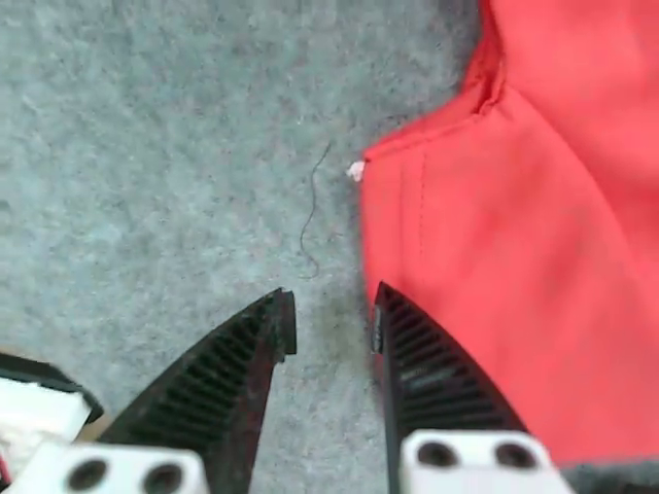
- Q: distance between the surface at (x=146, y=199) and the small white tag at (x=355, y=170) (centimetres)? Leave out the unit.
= 6
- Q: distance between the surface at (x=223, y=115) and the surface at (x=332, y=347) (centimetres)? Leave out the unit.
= 9
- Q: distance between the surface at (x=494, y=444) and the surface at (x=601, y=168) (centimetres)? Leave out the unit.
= 10
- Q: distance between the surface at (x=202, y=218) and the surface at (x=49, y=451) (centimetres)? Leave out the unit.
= 8
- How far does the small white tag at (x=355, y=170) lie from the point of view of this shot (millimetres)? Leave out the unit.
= 138
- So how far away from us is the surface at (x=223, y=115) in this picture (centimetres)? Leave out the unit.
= 13
